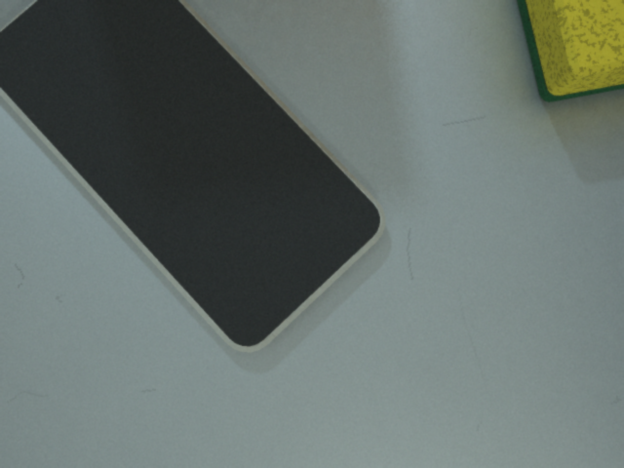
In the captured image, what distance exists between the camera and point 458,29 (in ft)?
0.723

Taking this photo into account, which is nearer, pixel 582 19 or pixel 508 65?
pixel 582 19

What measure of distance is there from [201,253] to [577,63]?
135 mm

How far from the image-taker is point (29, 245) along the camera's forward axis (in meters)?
0.211

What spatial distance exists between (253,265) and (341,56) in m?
0.082

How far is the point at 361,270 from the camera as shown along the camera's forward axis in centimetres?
21.1

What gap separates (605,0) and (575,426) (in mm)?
140

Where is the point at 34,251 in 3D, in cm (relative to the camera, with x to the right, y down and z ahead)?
(-9.6, 0.6, 21.1)

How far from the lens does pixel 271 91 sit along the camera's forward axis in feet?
0.691

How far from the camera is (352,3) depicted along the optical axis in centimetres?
22.1

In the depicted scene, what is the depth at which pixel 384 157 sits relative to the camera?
21.5 centimetres

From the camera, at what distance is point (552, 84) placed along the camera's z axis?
206mm

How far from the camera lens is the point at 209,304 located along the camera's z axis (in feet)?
0.659

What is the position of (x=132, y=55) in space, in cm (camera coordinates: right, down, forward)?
(-6.2, -6.2, 21.0)

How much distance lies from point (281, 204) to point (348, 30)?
0.229 feet

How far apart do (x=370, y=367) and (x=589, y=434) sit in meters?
0.077

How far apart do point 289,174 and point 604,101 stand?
4.58 inches

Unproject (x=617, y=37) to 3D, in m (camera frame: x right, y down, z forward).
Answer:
(0.096, -0.062, 0.190)

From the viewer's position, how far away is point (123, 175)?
20.6 centimetres
